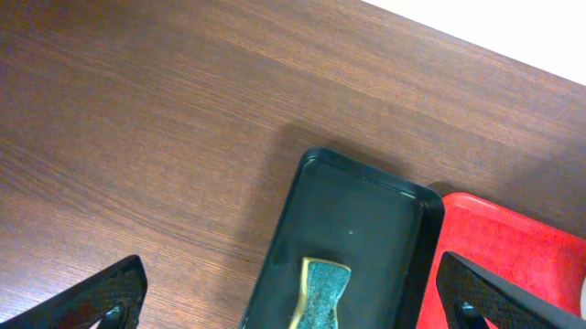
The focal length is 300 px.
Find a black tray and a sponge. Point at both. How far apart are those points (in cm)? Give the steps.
Black tray: pixel (361, 219), depth ≈ 38.4 cm
Sponge: pixel (324, 273), depth ≈ 34.1 cm
Offset in the image plane ≈ 7.5 cm
Depth offset = 38.4 - 34.1 = 4.3 cm
Straight-line distance = sqrt(offset in the image plane^2 + depth offset^2) = sqrt(7.5^2 + 4.3^2) = 8.6 cm
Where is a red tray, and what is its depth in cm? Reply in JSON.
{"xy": [529, 252], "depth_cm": 40.3}
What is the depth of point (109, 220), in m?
0.351
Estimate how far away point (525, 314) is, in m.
0.061
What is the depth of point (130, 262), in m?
0.088
